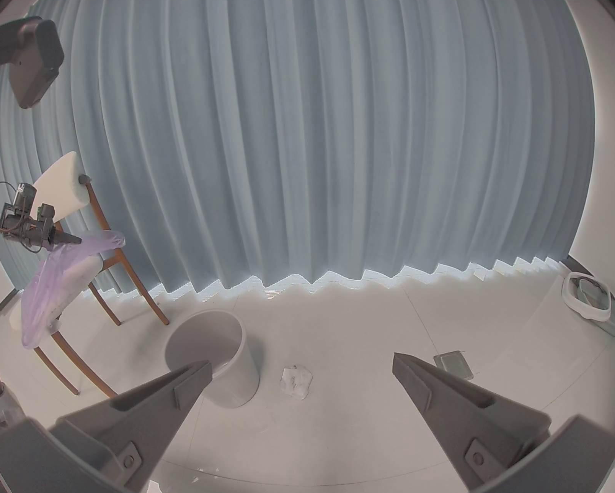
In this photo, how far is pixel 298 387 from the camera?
487 millimetres

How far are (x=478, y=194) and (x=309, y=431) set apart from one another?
1.13 meters

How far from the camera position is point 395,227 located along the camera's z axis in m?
0.83

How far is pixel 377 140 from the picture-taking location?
0.65 meters

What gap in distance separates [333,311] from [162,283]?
0.85m

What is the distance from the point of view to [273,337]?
658 millimetres

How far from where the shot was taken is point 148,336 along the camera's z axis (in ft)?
2.06

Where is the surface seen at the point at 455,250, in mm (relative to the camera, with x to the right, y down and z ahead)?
(772, 4, 891)

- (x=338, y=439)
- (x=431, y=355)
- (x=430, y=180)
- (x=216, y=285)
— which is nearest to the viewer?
(x=338, y=439)

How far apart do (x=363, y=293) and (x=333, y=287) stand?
0.13 meters

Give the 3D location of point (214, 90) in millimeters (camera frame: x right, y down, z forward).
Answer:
(-330, -572, 582)

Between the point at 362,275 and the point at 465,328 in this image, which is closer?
the point at 465,328

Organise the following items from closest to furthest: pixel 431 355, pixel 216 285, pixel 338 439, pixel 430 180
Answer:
pixel 338 439
pixel 431 355
pixel 430 180
pixel 216 285

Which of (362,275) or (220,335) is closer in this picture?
(220,335)

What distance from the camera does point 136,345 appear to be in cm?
57.7

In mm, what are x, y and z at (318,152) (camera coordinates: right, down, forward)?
(40, -334, 680)

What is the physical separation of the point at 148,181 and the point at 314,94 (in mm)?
718

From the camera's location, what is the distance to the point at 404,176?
2.358 feet

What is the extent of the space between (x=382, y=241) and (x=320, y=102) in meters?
0.60

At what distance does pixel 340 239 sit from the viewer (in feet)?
2.72

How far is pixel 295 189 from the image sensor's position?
0.74 meters

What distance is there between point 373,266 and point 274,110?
2.506 feet

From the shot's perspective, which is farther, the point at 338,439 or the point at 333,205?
the point at 333,205
